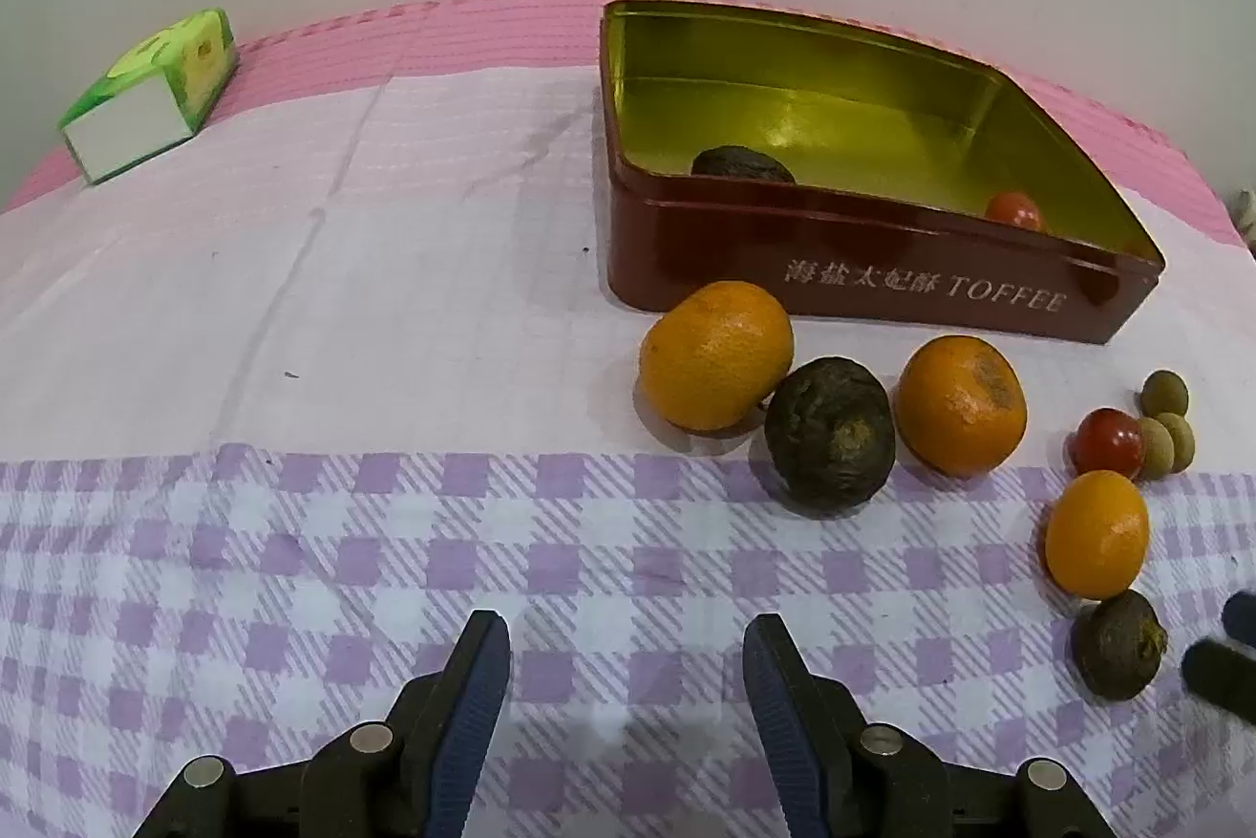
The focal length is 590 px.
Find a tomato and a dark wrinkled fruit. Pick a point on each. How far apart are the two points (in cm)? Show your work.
Tomato: pixel (1105, 443), depth ≈ 14.7 cm
Dark wrinkled fruit: pixel (829, 431), depth ≈ 13.7 cm
Offset across the image ≈ 11.1 cm
Depth offset = 14.7 - 13.7 = 1.0 cm
Total distance = √(offset across the image² + depth offset²) = √(11.1² + 1.0²) = 11.1 cm
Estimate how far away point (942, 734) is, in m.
0.126
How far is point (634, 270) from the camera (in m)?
0.170
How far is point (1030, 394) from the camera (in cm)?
17.7
